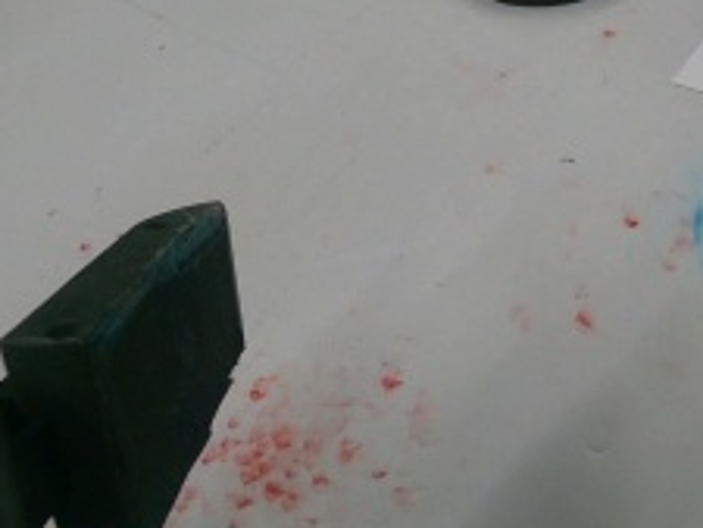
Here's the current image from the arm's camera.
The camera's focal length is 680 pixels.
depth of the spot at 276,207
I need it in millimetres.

197 mm or so.

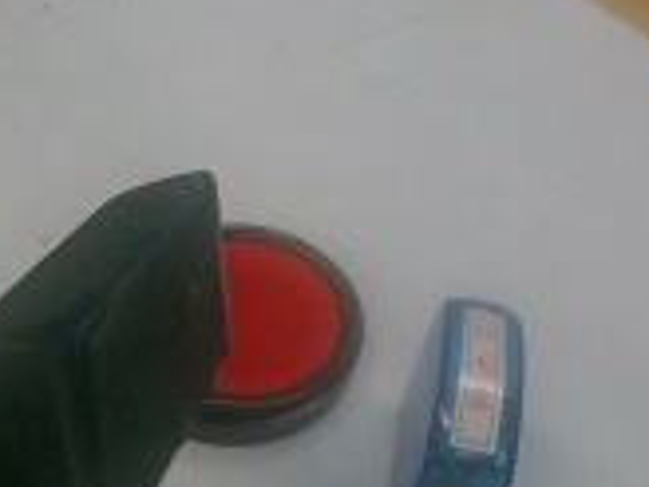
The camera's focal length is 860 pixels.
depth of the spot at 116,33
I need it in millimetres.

348 mm or so.

